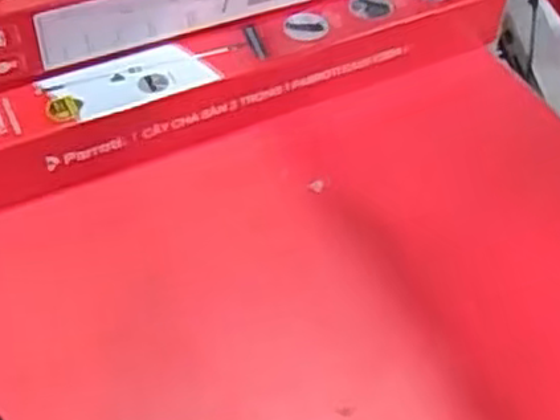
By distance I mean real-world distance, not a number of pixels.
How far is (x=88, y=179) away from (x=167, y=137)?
9.3 cm

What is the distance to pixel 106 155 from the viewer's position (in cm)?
88.9

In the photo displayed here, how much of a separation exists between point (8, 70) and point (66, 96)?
6.3cm

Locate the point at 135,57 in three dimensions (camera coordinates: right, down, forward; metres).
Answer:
(-0.152, -0.160, 0.914)

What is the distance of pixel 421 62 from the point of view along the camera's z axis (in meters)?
1.035

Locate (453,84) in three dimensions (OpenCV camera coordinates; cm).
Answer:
(20.4, -14.9, 104.5)

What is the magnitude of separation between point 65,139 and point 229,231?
7.32 inches

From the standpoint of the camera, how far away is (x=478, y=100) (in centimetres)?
103.8

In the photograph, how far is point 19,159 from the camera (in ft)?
2.823

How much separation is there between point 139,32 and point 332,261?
1.021ft

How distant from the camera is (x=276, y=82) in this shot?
3.096ft

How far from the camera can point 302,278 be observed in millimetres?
875

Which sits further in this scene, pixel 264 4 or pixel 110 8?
pixel 264 4

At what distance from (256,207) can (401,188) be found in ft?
0.525

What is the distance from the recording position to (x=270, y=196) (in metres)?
0.899

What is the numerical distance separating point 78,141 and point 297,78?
0.250 metres

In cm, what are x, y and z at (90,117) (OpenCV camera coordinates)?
(-19.1, -9.3, 87.6)

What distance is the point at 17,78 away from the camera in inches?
34.44

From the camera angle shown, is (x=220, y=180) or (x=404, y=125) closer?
(x=220, y=180)

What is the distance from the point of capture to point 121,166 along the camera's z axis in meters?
0.908

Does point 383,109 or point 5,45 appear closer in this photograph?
point 5,45
